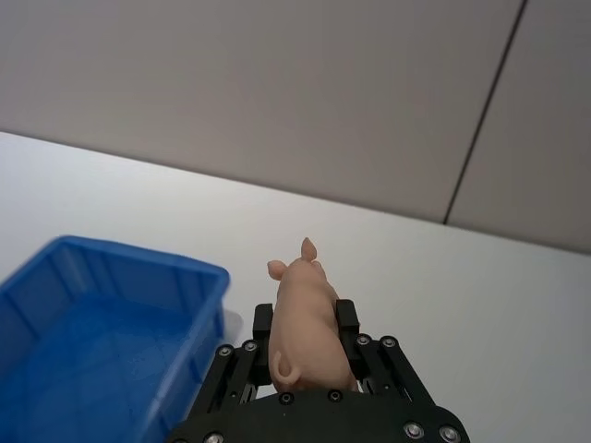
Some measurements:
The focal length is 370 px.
I wonder if the surface at (382, 48) is further away from the camera than the surface at (223, 157). (yes/no)
=> No
Let me know the depth of the pink pig doll. It may not be in the frame, in which case answer "absent".
=> The camera sees the pink pig doll at a depth of 146 millimetres.
Find the distance between the surface at (348, 326) and the camera.
=> The depth at the surface at (348, 326) is 153 millimetres.
